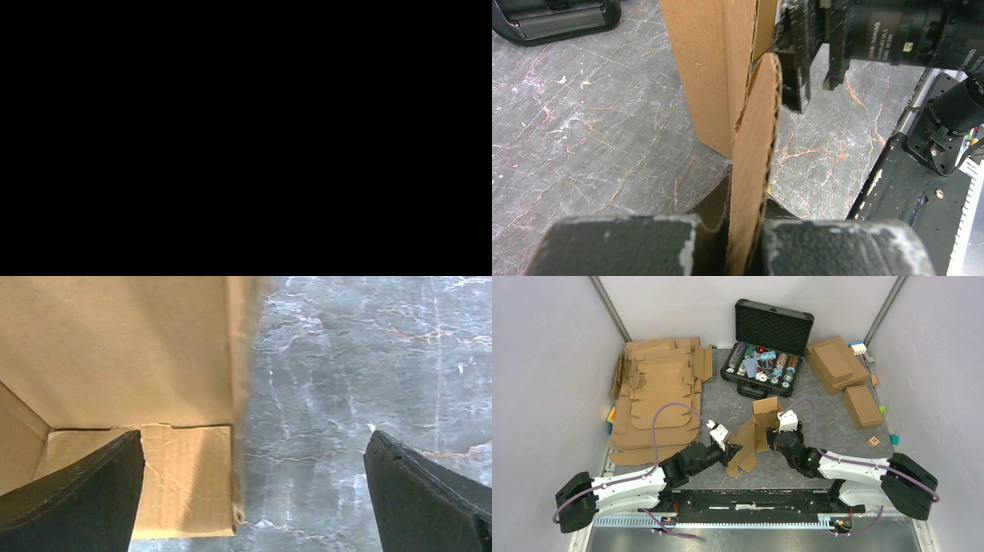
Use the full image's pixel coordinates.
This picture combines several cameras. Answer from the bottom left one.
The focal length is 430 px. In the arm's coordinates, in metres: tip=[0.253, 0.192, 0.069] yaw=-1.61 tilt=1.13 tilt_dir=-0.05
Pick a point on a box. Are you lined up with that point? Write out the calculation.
Box: pixel (37, 300)
Where the gripper would land if it went straight down: (251, 455)
Error right in the picture ≈ -0.062 m
Error up in the picture ≈ 0.035 m
Picture right, in the arm's axes = (cos(yaw), sin(yaw)) = (cos(-1.61), sin(-1.61)) = (-0.039, -0.999)
Picture up, in the arm's axes = (-sin(yaw), cos(yaw)) = (0.999, -0.039)
Move = error right × picture right + error up × picture up = -0.062 × (-0.039, -0.999) + 0.035 × (0.999, -0.039) = (0.037, 0.061) m
Target = tip + move = (0.253, 0.192) + (0.037, 0.061) = (0.290, 0.253) m
Length of the move = √(0.037² + 0.061²) = 0.071 m
Lined up (within 0.02 m)? 0.071 ≥ 0.02, so no
